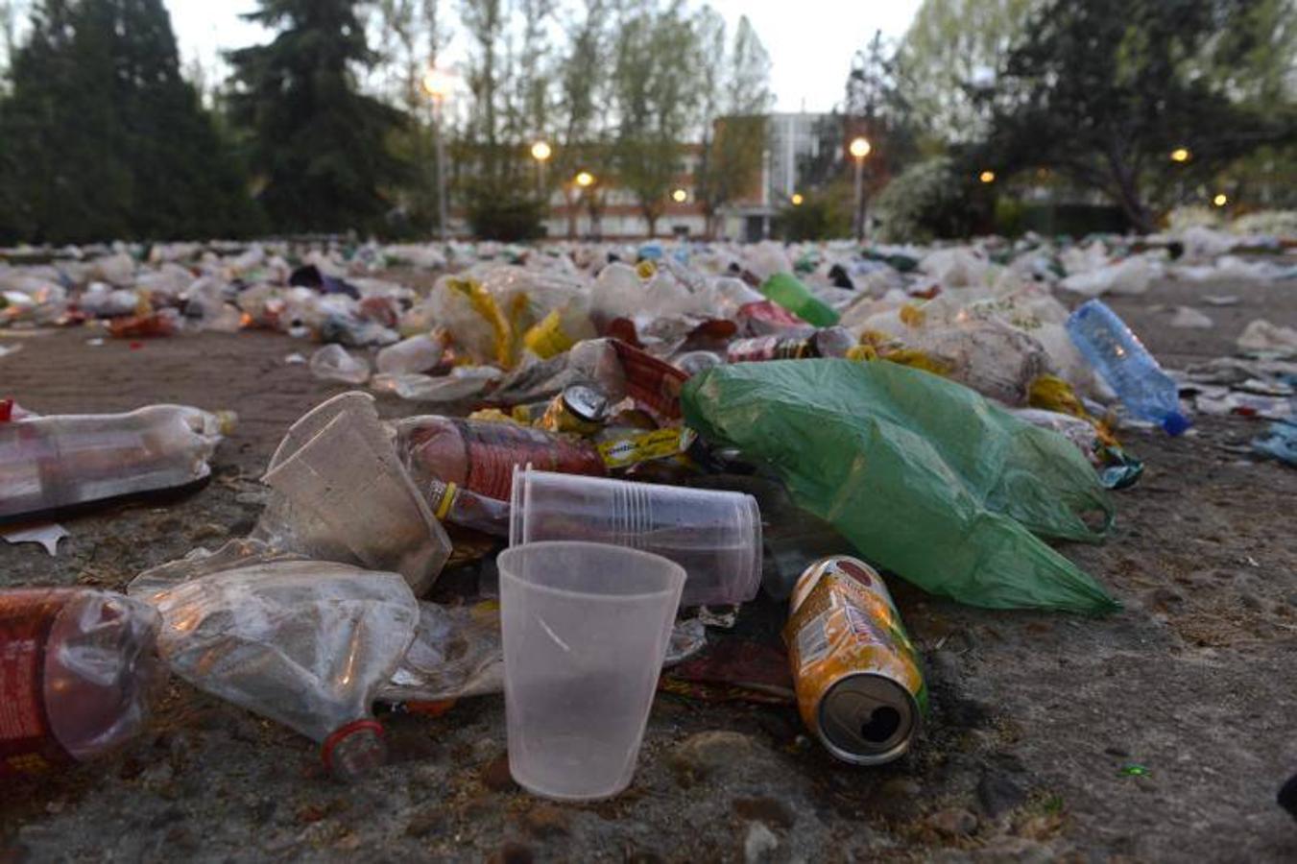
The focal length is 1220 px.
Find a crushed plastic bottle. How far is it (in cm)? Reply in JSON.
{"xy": [296, 646], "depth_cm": 65.9}
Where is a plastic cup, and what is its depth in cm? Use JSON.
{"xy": [581, 661], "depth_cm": 58.5}
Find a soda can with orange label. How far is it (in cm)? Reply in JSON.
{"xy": [853, 661], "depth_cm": 64.8}
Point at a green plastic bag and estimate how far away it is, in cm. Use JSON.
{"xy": [916, 476], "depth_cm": 83.6}
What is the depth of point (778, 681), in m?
0.71
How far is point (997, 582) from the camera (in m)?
0.83
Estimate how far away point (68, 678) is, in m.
0.60
